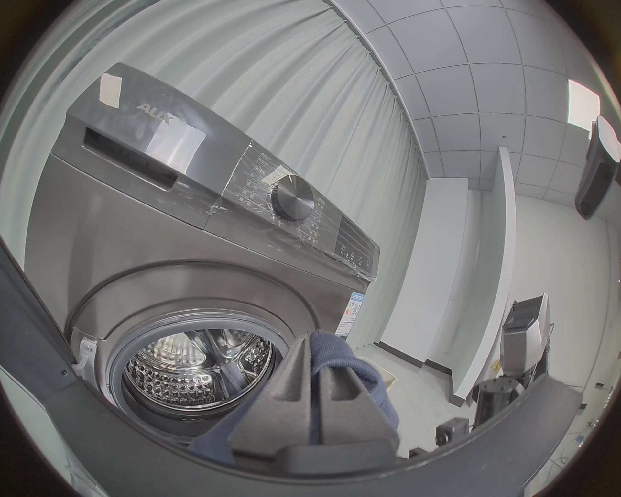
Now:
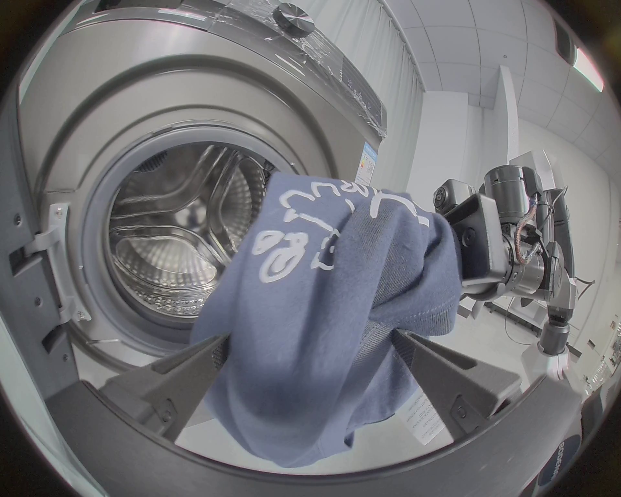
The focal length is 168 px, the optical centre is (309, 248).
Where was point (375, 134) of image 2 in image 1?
[364, 281]
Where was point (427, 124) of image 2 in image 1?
[429, 212]
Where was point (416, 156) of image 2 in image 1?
[416, 243]
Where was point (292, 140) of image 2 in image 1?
[280, 312]
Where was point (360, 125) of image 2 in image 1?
[349, 281]
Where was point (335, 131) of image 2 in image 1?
[321, 296]
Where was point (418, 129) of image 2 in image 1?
[420, 218]
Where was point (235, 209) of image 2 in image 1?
hidden
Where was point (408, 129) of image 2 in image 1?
[409, 219]
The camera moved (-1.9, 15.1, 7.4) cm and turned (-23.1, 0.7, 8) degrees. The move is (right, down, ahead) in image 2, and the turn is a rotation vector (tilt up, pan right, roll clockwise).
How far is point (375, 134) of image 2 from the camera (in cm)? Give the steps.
Same point in image 1: (364, 281)
Lens distortion: too large to triangulate
Depth by eye ≈ 31.3 cm
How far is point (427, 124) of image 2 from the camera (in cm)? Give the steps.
Same point in image 1: (429, 212)
Lens distortion: too large to triangulate
Depth by eye ≈ 183.6 cm
